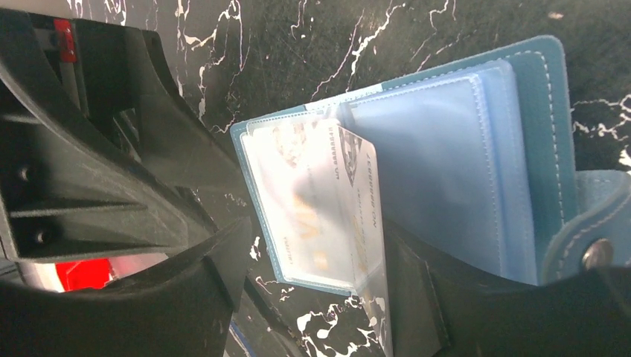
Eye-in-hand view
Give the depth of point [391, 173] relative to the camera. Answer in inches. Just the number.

5.2

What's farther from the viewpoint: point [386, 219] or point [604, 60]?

point [386, 219]

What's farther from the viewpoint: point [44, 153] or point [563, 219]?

point [44, 153]

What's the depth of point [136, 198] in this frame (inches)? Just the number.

5.6

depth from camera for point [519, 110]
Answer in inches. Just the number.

3.8

